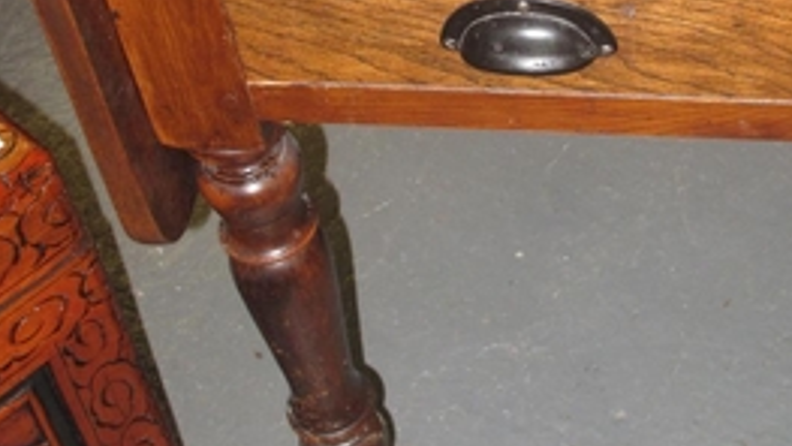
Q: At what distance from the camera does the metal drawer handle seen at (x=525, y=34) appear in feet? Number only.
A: 4.9
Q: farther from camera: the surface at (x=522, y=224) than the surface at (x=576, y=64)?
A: Yep
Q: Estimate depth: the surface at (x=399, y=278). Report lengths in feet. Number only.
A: 7.1
